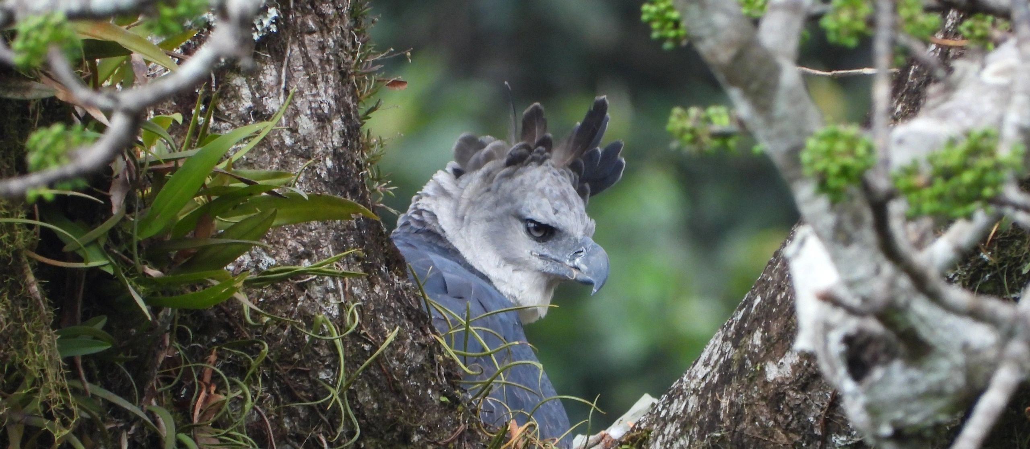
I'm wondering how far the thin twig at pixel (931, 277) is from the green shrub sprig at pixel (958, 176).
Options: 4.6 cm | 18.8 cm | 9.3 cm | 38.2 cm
9.3 cm

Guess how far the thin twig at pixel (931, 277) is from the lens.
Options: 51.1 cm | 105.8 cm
105.8 cm

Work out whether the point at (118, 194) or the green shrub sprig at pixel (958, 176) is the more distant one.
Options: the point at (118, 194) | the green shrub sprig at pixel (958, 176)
the point at (118, 194)

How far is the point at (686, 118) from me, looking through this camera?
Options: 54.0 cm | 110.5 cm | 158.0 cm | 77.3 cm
110.5 cm

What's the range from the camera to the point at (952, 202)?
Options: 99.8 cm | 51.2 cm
99.8 cm

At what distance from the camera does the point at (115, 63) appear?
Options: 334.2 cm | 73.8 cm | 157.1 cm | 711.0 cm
157.1 cm

